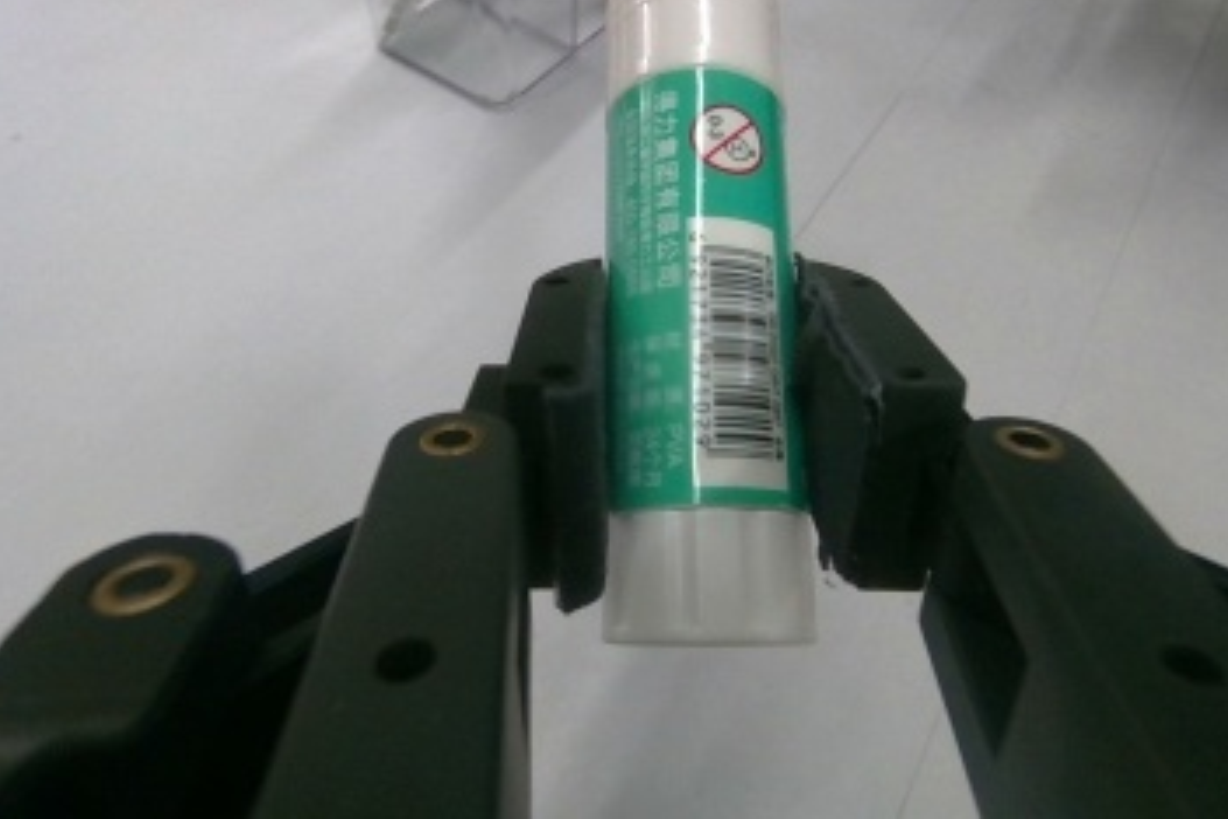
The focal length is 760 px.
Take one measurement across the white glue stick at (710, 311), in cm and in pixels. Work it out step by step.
Real span ~ 2.4 cm
Endpoints: (610, 311), (795, 311)
Span in pixels = 795 - 610 = 185 px
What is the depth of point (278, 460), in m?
0.186
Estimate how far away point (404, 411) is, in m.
0.196
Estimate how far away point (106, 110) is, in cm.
24.0
